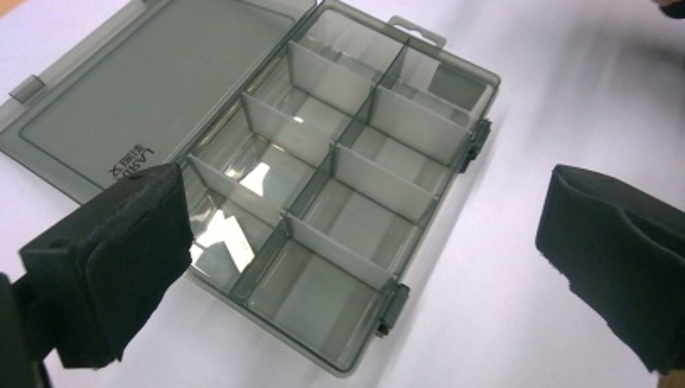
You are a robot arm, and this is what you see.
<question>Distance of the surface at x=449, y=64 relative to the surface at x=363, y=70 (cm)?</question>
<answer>7</answer>
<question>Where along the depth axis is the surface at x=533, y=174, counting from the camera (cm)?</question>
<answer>25</answer>
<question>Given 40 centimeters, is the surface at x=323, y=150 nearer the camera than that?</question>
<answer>yes</answer>
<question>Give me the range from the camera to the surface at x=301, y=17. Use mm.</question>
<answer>246</answer>
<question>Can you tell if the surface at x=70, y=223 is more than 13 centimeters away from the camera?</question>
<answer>no</answer>
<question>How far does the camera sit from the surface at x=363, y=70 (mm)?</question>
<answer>275</answer>
